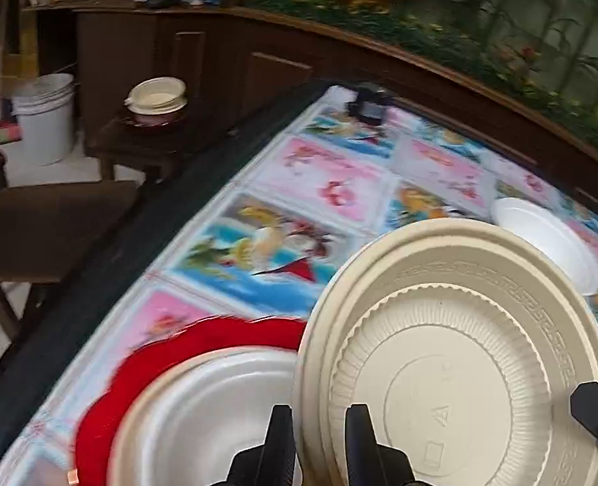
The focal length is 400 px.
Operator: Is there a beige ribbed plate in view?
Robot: yes
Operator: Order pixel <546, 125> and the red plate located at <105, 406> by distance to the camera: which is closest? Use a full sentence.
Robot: The nearer to the camera, of pixel <546, 125> and the red plate located at <105, 406>, is the red plate located at <105, 406>.
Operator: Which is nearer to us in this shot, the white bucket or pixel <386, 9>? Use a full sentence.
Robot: Of the white bucket and pixel <386, 9>, the camera is closer to pixel <386, 9>.
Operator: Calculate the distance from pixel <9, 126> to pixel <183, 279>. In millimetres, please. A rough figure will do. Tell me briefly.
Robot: As the crow flies, pixel <9, 126> to pixel <183, 279> is 2058 millimeters.
